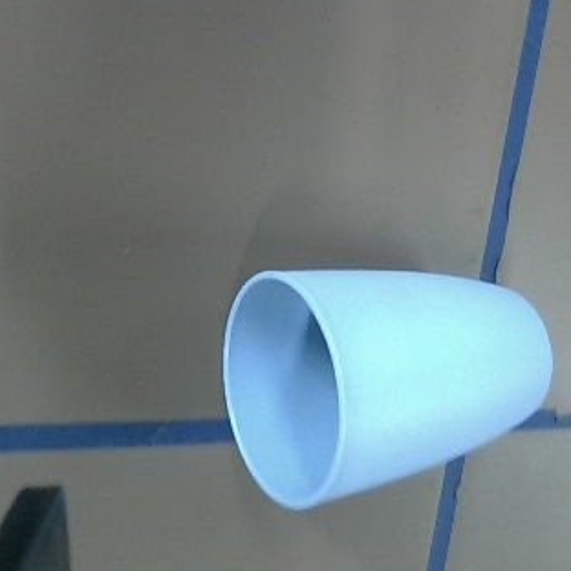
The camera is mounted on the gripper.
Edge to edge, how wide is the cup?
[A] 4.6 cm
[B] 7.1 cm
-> B
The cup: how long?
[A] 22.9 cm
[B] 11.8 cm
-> B
